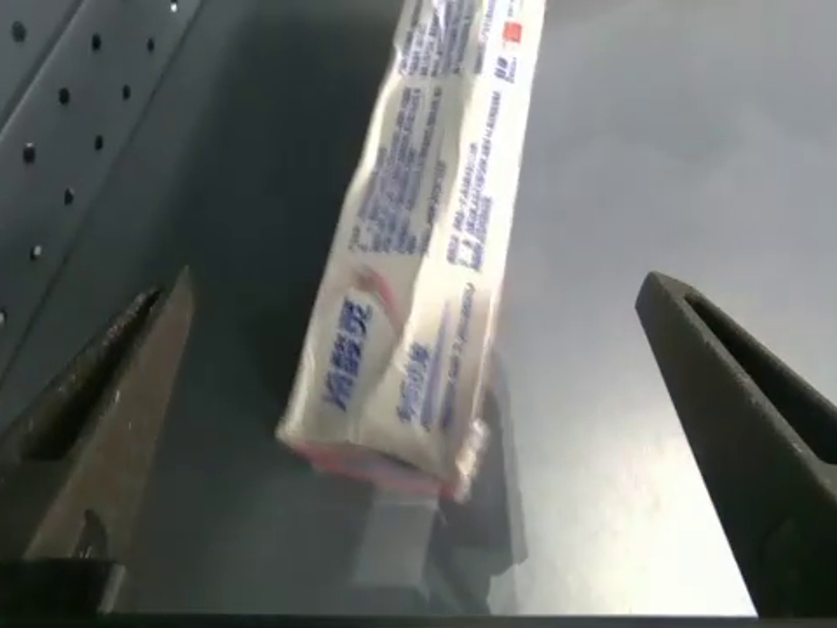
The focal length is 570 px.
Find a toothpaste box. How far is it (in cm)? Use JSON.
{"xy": [384, 421], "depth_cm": 10.5}
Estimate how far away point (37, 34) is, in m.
0.168
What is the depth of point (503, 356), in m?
0.173
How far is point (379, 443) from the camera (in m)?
0.104
